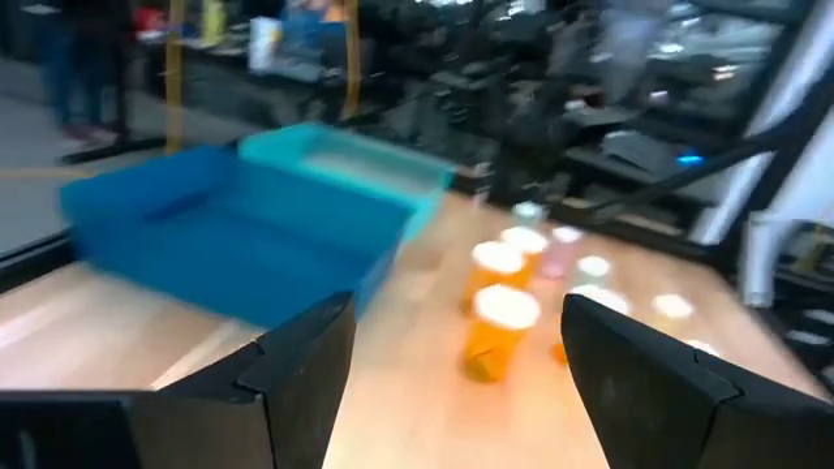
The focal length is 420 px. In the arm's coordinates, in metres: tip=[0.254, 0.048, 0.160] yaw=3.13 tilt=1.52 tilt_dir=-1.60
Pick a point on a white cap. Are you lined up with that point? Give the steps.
White cap: at (508, 308)
Spot straight below the gripper: below the picture
Error right in the picture ≈ 0.085 m
Error up in the picture ≈ 0.187 m
Picture right, in the arm's axes = (cos(yaw), sin(yaw)) = (cos(3.13), sin(3.13)) = (-1.000, 0.012)
Picture up, in the arm's axes = (-sin(yaw), cos(yaw)) = (-0.012, -1.000)
Move = error right × picture right + error up × picture up = 0.085 × (-1.000, 0.012) + 0.187 × (-0.012, -1.000) = (-0.087, -0.186) m
Goal = tip + move = (0.254, 0.048) + (-0.087, -0.186) = (0.167, -0.138) m
Distance to move = √((-0.087)² + (-0.186)²) = 0.205 m
Lined up (within 0.02 m)? 0.205 ≥ 0.02, so no
